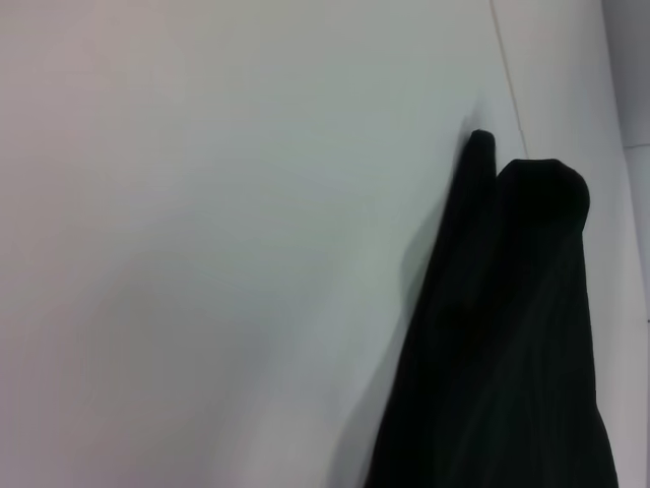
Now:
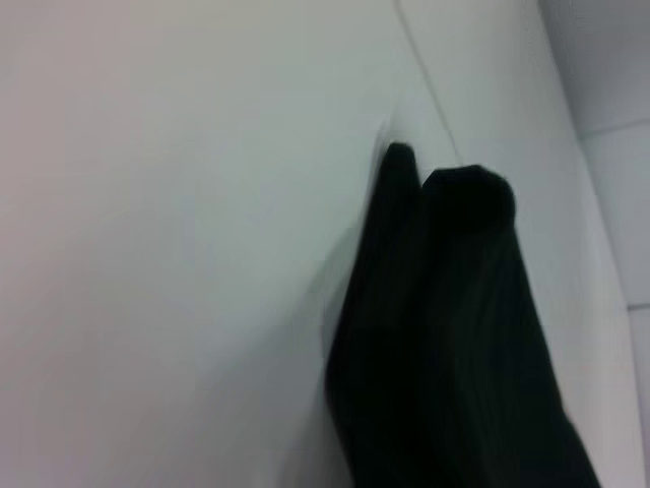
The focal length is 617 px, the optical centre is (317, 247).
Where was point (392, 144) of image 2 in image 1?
[475, 131]
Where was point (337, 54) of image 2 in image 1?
[438, 43]
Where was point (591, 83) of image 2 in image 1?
[644, 96]
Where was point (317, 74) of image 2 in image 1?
[421, 61]
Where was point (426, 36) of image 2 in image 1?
[509, 33]
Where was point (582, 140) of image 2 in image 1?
[627, 151]
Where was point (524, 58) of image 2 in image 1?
[587, 63]
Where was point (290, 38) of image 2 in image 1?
[405, 24]
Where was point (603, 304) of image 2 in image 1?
[629, 315]
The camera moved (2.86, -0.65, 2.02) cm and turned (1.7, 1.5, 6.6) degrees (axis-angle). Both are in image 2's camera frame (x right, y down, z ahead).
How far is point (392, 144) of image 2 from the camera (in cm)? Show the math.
Same point in image 1: (475, 131)
Lens distortion: small
Without the rotation = (475, 131) rotated by (-1.7, -1.5, -6.6) degrees = (444, 134)
Disparity in x = 444 - 392 = 52 px
Pixels from centre = 444 - 317 = 127 px
Depth = (focal length × move right - pixels from centre × move ahead) / disparity = (617 × 2.86 - 127 × 2.02) / 52 = (1764.62 - 256.54) / 52 = 1508.08 / 52 = 29.0 cm
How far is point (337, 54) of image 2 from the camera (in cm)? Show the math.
Same point in image 1: (438, 43)
Lens distortion: small
Without the rotation = (438, 43) rotated by (-1.7, -1.5, -6.6) degrees = (397, 52)
Disparity in x = 397 - 337 = 60 px
Pixels from centre = 397 - 317 = 80 px
Depth = (focal length × move right - pixels from centre × move ahead) / disparity = (617 × 2.86 - 80 × 2.02) / 60 = (1764.62 - 161.6) / 60 = 1603.02 / 60 = 26.7 cm
